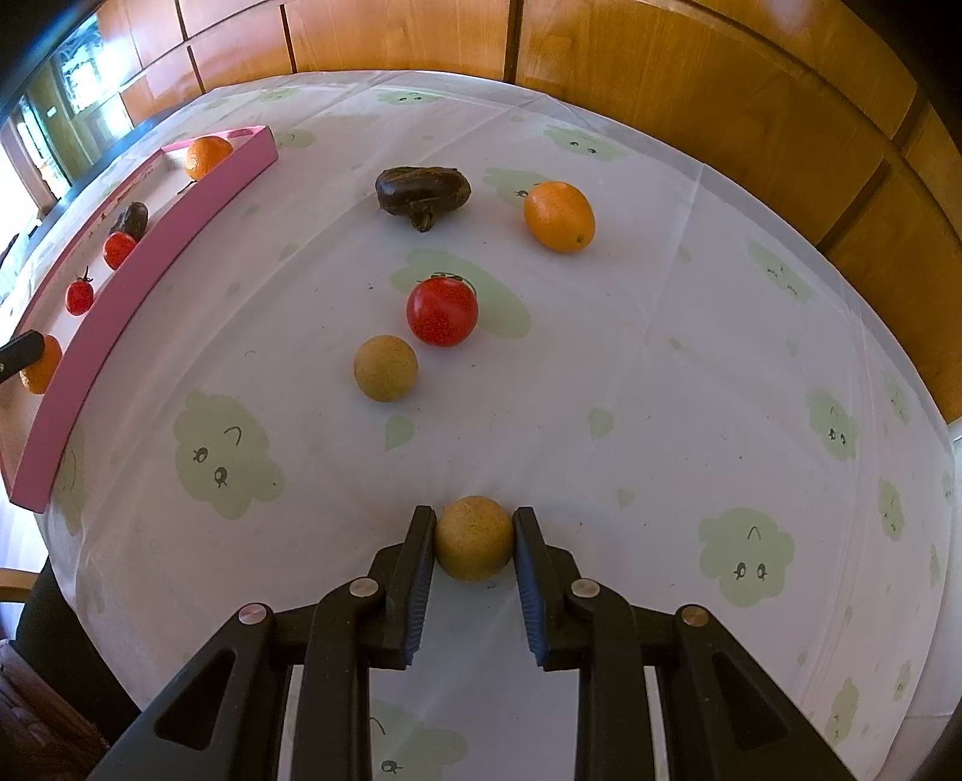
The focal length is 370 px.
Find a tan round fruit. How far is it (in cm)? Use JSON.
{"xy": [474, 537], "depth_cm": 10.4}
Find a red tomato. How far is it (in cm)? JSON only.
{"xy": [442, 312], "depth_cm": 13.2}
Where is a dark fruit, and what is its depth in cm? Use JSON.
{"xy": [422, 189], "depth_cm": 14.7}
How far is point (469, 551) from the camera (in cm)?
10.3
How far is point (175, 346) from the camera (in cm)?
13.9
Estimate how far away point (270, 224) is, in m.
0.170
